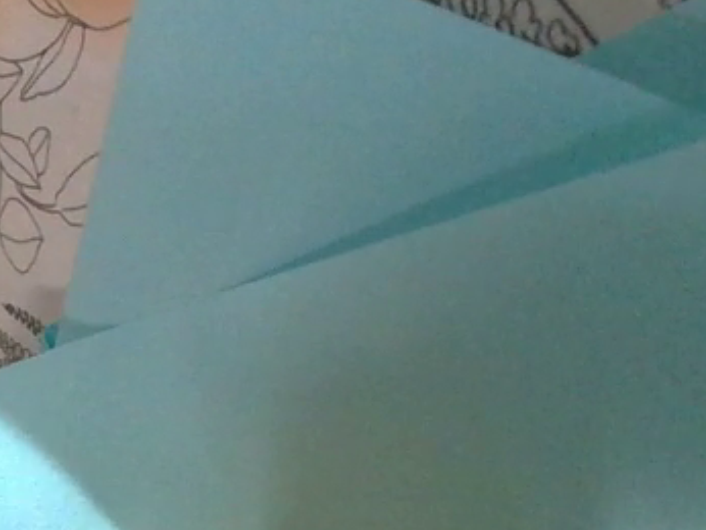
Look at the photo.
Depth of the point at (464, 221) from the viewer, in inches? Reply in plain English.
The depth at the point at (464, 221) is 2.8 inches.

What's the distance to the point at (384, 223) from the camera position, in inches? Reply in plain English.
Measured from the camera, the point at (384, 223) is 2.9 inches away.

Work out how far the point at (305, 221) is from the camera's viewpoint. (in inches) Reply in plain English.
Looking through the camera, the point at (305, 221) is about 3.1 inches away.

